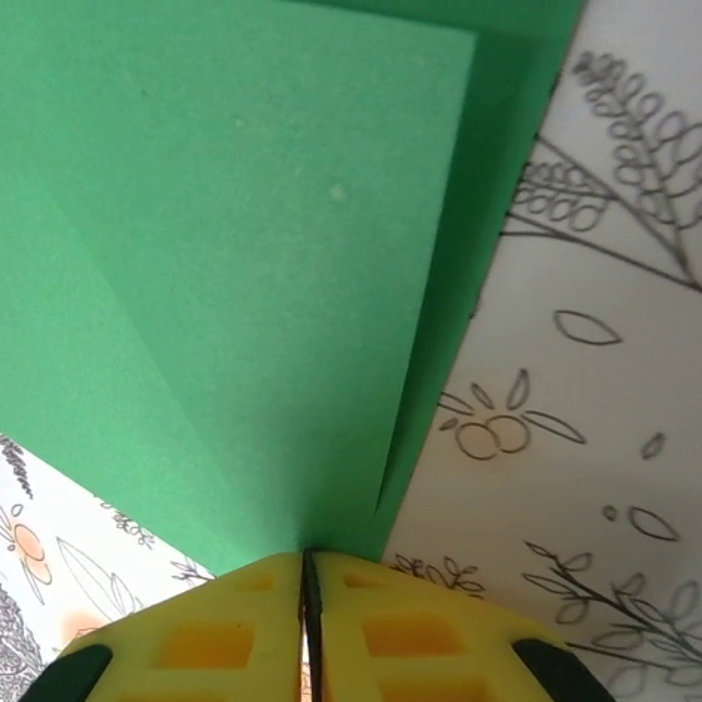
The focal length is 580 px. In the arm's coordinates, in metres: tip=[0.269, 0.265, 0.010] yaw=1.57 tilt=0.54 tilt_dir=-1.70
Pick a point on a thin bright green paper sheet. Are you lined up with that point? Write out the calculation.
Thin bright green paper sheet: pixel (232, 207)
Going straight down, the gripper lands at: (313, 574)
Offset right in the picture ≈ -0.009 m
Offset up in the picture ≈ 0.058 m
Picture right, in the arm's axes = (cos(yaw), sin(yaw)) = (cos(1.57), sin(1.57)) = (0.001, 1.000)
Picture up, in the arm's axes = (-sin(yaw), cos(yaw)) = (-1.000, 0.001)
Move = offset right × picture right + offset up × picture up = -0.009 × (0.001, 1.000) + 0.058 × (-1.000, 0.001) = (-0.058, -0.009) m
Goal = tip + move = (0.269, 0.265) + (-0.058, -0.009) = (0.211, 0.256) m
Distance to move = √((-0.058)² + (-0.009)²) = 0.059 m
Lined up (within 0.02 m)? 0.059 ≥ 0.02, so no
